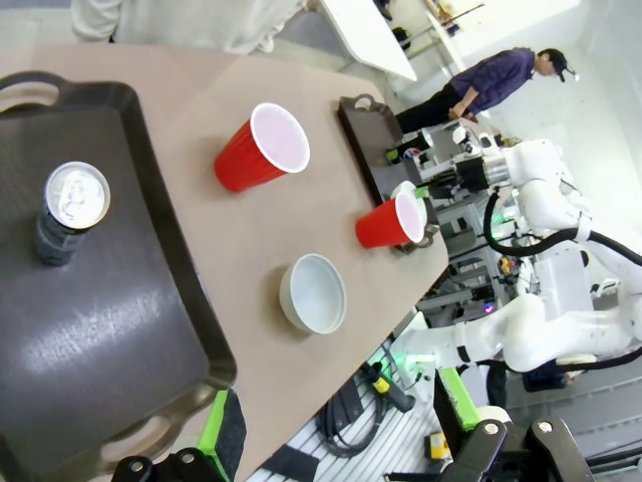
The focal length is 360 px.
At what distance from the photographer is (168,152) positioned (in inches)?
17.16

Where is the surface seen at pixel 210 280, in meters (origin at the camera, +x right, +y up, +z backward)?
(-0.128, -0.040, -0.441)

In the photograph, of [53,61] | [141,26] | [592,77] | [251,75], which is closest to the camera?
[53,61]

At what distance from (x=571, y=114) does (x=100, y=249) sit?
4110 mm

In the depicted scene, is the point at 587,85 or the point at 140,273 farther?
the point at 587,85

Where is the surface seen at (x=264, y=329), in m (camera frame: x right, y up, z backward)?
(-0.068, -0.113, -0.497)

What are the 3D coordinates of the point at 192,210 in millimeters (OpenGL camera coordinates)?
(-156, 50, -451)

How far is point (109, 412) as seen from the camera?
0.29m

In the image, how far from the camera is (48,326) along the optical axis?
0.880ft

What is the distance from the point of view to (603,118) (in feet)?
8.94

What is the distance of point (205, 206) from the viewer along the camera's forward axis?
474 millimetres

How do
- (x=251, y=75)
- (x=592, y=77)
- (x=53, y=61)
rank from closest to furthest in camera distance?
1. (x=53, y=61)
2. (x=251, y=75)
3. (x=592, y=77)

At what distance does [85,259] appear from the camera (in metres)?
0.32

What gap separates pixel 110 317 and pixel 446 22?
3734 millimetres

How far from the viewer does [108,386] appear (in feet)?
0.99

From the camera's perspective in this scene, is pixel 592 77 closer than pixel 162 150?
No

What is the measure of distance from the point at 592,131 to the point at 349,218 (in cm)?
365.8

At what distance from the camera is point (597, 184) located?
2871mm

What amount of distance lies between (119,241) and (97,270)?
0.141ft

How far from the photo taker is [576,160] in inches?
116.85

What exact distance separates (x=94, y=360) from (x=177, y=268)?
141 millimetres

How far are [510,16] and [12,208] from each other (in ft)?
12.72

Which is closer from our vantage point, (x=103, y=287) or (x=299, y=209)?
(x=103, y=287)
